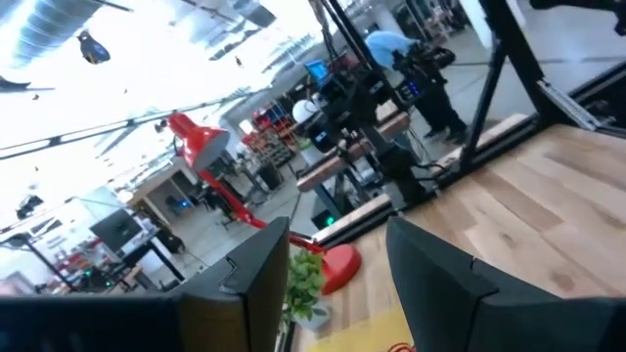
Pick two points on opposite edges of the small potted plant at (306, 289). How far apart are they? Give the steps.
Actual size ~ 15.3 cm
Opposite edges: (306, 250), (306, 328)
Apparent size = 328 - 250 = 78 px
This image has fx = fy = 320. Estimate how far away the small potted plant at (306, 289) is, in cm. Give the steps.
Depth = focal length * actual size / apparent size = 320 * 15.3 / 78 = 62.8 cm
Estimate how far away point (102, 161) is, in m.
4.626
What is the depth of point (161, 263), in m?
4.416
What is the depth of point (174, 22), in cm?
414.7
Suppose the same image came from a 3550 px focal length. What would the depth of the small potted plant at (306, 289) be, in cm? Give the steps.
Depth = focal length * actual size / apparent size = 3550 * 15.3 / 78 = 696.3 cm
